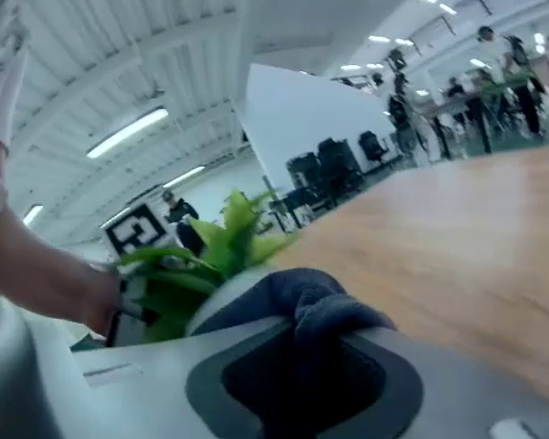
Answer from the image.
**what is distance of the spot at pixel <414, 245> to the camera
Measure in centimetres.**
Maybe 24.9cm.

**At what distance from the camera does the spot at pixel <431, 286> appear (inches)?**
The camera is 6.4in from the spot at pixel <431, 286>.

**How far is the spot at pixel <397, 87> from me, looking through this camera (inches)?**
Looks like 75.4in.

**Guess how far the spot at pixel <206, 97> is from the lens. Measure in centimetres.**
The spot at pixel <206, 97> sits about 290.3cm away.

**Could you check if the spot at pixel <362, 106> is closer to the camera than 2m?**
No

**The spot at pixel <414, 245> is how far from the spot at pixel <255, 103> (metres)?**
Just about 3.889m.

